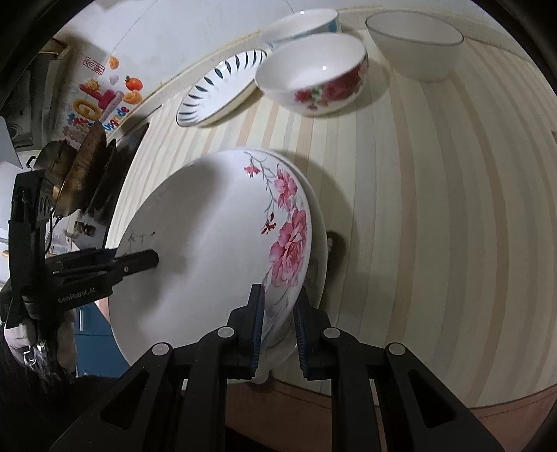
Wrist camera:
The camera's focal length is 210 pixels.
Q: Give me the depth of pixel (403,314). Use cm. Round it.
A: 13 centimetres
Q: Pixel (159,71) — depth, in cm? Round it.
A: 34 centimetres
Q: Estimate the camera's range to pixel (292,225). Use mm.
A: 139 millimetres
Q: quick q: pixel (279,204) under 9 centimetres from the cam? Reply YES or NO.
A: NO
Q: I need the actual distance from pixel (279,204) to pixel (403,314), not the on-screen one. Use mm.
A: 121 millimetres
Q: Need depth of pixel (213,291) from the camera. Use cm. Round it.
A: 17 centimetres
